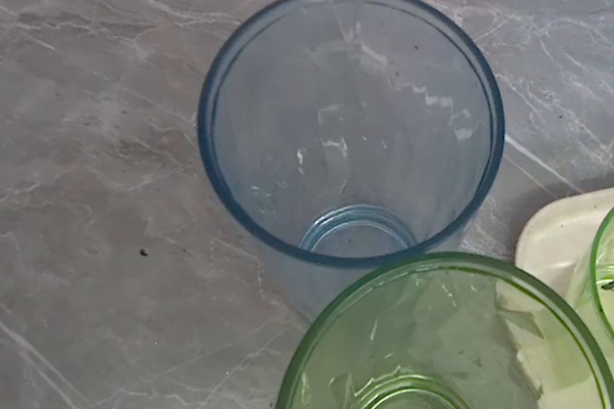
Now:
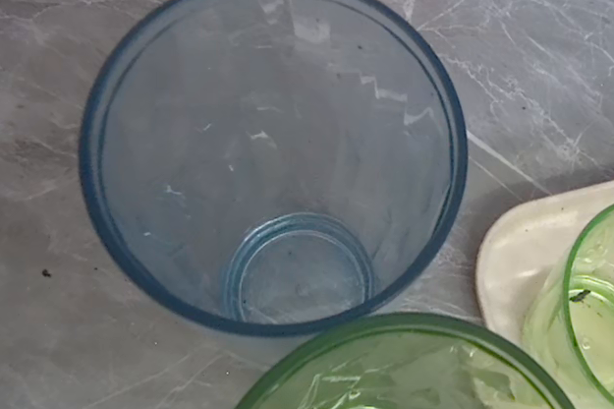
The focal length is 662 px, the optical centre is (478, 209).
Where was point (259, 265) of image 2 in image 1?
[324, 248]
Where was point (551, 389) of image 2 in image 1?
[571, 320]
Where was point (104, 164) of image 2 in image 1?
[215, 134]
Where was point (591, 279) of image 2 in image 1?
out of view
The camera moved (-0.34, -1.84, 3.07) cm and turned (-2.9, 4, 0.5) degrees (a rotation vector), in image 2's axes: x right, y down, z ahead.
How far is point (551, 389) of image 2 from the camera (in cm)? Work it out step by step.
Same point in image 1: (571, 320)
Lens distortion: small, but non-square pixels can throw off triangulation
Estimated depth ≈ 14.2 cm
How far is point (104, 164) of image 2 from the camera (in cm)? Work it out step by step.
Same point in image 1: (215, 134)
Lens distortion: small
With the camera's turn undone = (215, 134) rotated by (2.9, -4, -0.5) degrees = (157, 100)
Disparity in y = 100 - 164 = -64 px
Pixels from centre = 100 - 209 = -109 px
Depth = (focal length * move down - pixels from centre * move ahead) / disparity = (662 * (-1.84) - (-109) * 3.07) / (-64) = (-1218.08 - (-334.63)) / (-64) = -883.45 / (-64) = 13.8 cm
